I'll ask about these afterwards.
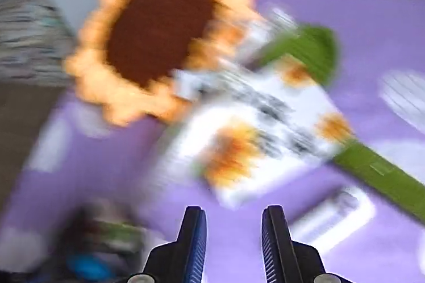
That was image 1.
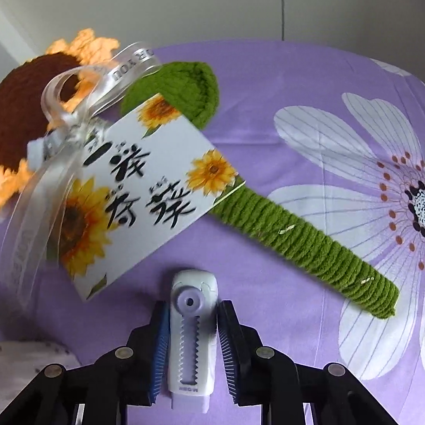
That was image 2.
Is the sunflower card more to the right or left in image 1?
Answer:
Right.
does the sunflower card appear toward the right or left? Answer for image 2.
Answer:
Left.
